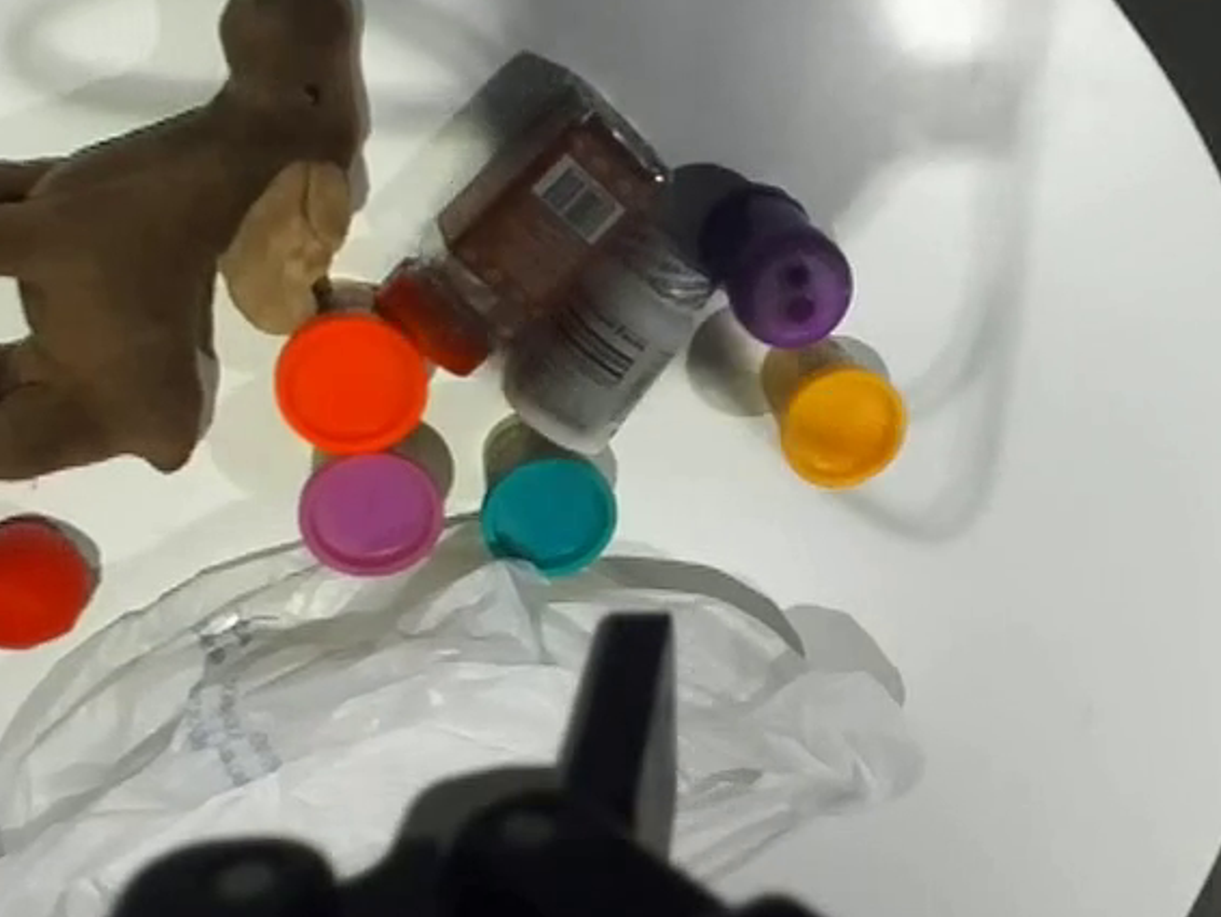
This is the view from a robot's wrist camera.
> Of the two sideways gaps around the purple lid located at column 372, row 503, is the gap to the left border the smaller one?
yes
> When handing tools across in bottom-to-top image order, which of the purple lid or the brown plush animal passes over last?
the brown plush animal
